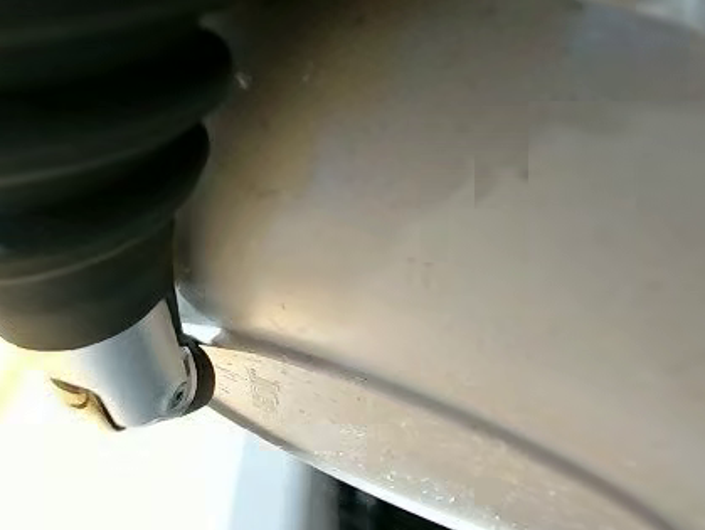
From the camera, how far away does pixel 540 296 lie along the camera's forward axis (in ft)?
0.251

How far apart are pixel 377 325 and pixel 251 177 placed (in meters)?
0.030

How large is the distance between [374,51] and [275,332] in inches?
1.81

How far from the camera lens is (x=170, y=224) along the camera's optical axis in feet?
0.258

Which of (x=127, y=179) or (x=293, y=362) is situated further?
(x=293, y=362)

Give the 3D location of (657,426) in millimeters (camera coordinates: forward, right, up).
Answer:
(81, 43, -24)

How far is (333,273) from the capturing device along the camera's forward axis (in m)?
0.083

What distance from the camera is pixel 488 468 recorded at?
0.102 meters

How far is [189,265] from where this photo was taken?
0.092 m

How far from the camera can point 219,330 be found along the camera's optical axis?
98mm

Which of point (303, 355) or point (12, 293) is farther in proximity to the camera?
point (303, 355)

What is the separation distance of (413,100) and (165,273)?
0.145 feet

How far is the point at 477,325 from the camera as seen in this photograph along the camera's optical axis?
0.079 m

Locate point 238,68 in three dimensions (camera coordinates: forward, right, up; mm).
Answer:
(76, -16, 27)

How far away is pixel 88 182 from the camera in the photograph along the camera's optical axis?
5.8 cm

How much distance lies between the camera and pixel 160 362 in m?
0.092

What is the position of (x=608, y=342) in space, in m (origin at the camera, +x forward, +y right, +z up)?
(0.077, 0.035, -0.011)

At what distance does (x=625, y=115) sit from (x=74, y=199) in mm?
67

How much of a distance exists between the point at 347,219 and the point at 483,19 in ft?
0.098

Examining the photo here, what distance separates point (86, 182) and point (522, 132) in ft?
0.178
